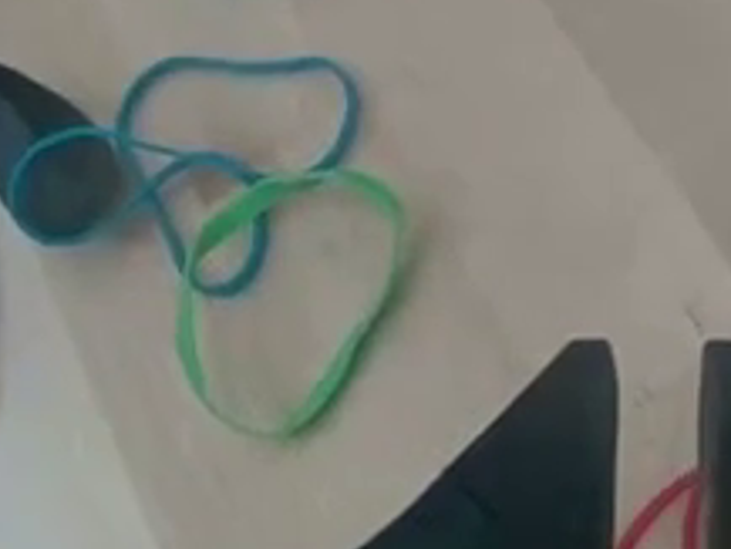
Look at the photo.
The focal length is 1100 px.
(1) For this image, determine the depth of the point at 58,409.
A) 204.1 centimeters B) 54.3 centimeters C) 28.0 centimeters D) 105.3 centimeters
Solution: C) 28.0 centimeters
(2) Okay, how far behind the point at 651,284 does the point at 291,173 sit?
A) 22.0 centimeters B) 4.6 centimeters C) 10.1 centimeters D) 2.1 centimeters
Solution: B) 4.6 centimeters
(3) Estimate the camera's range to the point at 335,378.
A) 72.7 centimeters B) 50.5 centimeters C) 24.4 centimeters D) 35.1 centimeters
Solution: C) 24.4 centimeters
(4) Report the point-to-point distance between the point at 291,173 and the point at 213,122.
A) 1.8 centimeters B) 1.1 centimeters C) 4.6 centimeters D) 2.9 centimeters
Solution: D) 2.9 centimeters
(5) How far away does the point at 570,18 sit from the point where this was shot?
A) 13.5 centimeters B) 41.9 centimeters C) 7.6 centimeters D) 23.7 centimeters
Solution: D) 23.7 centimeters
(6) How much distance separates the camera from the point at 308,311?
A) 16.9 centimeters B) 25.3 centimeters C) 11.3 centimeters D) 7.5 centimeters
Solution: B) 25.3 centimeters
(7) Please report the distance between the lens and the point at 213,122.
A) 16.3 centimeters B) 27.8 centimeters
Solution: B) 27.8 centimeters
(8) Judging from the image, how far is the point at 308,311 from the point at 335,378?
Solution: 1.8 centimeters
